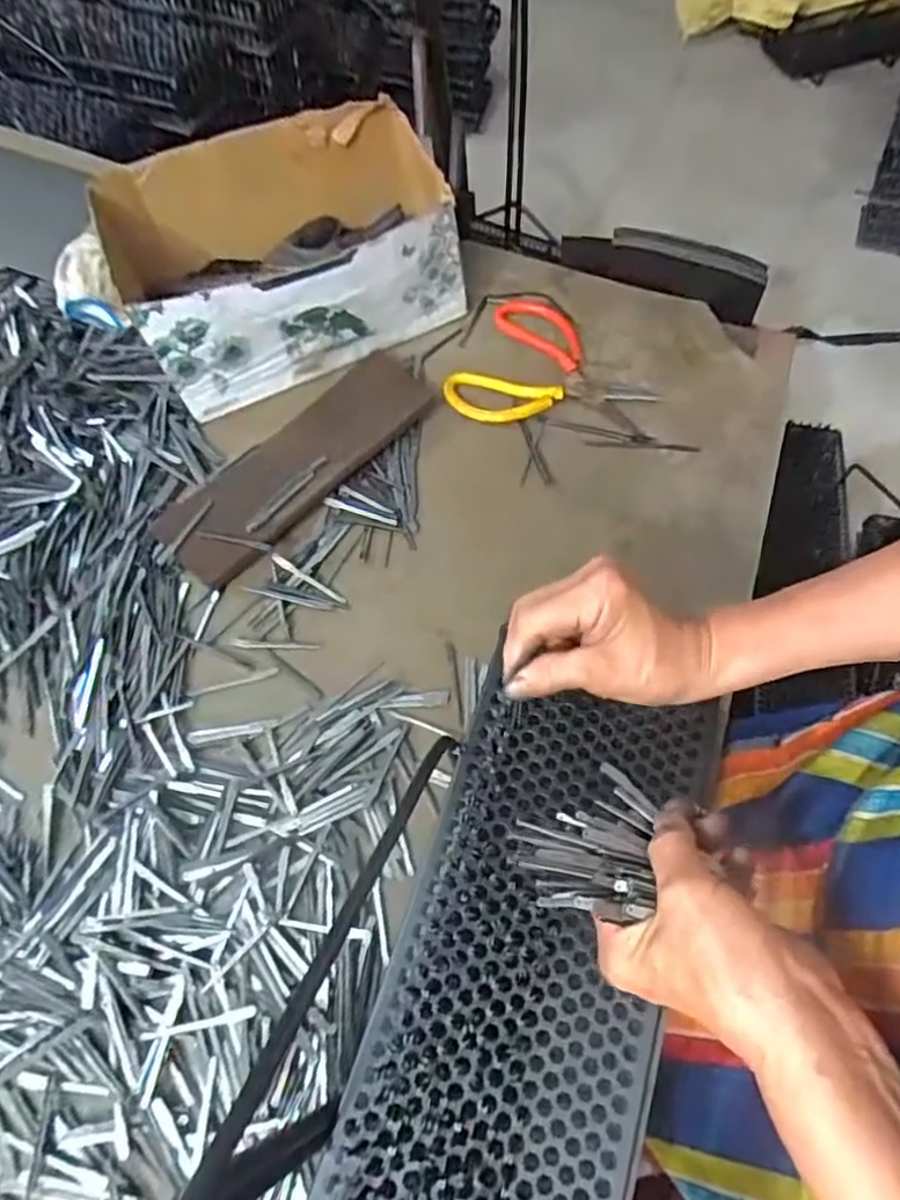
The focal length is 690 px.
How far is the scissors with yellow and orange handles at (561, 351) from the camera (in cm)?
63.6
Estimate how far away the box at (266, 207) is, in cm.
63.1
